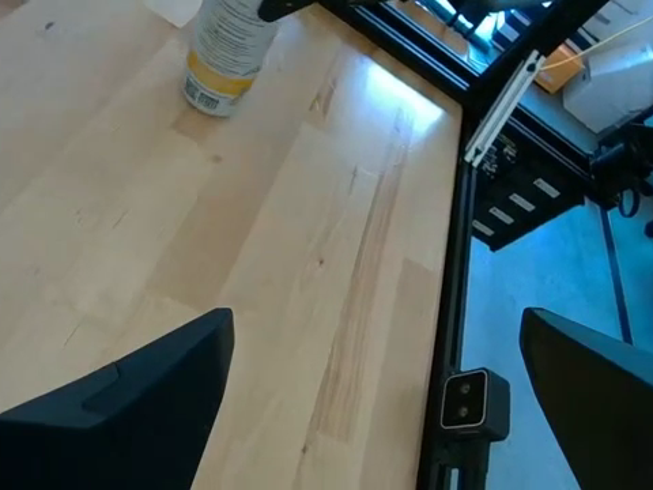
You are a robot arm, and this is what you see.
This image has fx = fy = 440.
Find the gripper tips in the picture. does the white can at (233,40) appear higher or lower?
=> higher
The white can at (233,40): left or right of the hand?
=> left
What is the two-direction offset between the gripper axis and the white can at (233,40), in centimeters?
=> left by 8.4 centimeters and up by 9.0 centimeters
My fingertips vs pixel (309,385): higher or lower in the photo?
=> higher
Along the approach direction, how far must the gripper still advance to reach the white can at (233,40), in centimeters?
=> roughly 25.9 centimeters
